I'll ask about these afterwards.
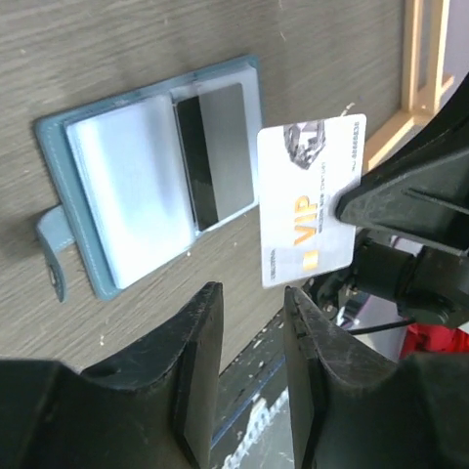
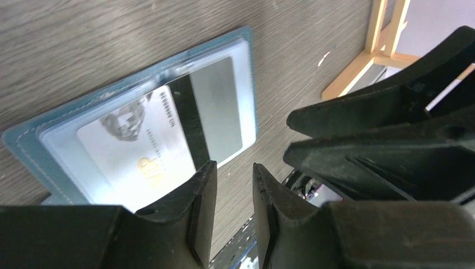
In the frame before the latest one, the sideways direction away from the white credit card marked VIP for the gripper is left.
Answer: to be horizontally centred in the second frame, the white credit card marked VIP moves right.
